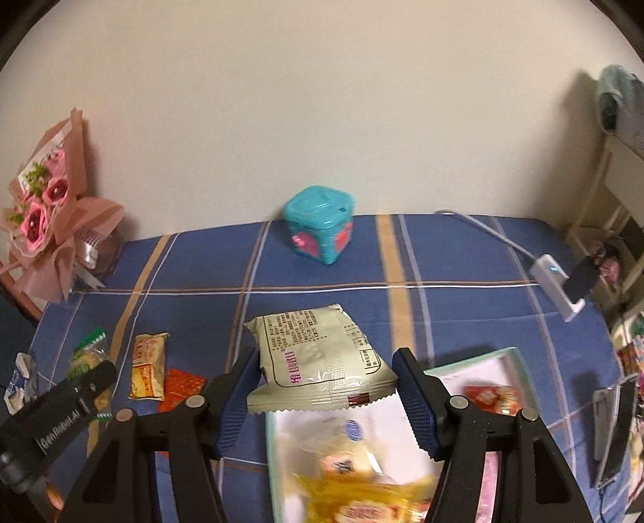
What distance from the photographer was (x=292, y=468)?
19.6 cm

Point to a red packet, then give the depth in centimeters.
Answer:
(181,388), 25.6 centimeters

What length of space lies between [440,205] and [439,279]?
16.5 centimetres

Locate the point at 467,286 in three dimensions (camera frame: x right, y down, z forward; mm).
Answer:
(209, 32, 328)

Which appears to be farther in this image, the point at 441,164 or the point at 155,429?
the point at 441,164

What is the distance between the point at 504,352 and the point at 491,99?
0.371 m

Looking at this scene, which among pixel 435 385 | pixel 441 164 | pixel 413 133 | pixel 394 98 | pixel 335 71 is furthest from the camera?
pixel 441 164

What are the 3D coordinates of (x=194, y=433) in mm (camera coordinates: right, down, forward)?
(-36, 47, 54)

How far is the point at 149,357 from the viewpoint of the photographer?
10.06 inches

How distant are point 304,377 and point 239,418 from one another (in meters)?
0.030

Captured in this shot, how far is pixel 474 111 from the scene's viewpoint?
30.2 cm

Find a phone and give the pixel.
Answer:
(614, 432)

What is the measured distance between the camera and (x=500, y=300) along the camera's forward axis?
0.305m

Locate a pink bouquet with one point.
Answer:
(50, 217)

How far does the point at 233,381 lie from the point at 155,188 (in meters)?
0.470

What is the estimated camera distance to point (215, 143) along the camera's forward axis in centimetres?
35.9

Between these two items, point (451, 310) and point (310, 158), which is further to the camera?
point (310, 158)

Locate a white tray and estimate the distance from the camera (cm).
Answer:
(500, 360), 24.7 cm

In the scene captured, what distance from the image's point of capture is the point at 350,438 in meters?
0.175

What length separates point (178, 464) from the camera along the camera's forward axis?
41mm

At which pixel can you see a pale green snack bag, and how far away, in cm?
[319,360], 10.0 cm

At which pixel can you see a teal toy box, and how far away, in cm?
[322,230], 32.6 cm

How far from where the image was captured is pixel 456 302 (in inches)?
12.25
